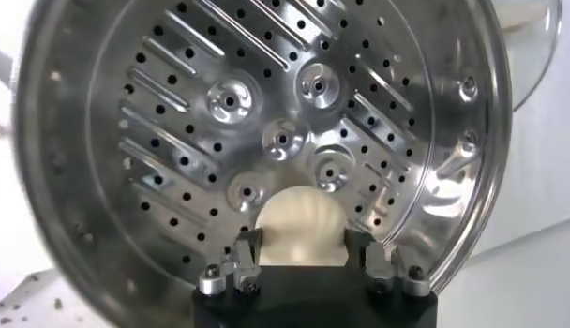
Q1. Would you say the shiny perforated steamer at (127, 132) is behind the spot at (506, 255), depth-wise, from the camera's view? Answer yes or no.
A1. no

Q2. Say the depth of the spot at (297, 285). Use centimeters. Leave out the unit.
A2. 14.8

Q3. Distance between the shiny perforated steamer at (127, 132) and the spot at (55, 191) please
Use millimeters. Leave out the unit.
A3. 64

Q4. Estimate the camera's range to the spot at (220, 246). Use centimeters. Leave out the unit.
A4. 25.2

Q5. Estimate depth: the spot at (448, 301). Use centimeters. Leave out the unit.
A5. 43.3

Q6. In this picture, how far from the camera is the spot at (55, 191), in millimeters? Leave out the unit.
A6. 167

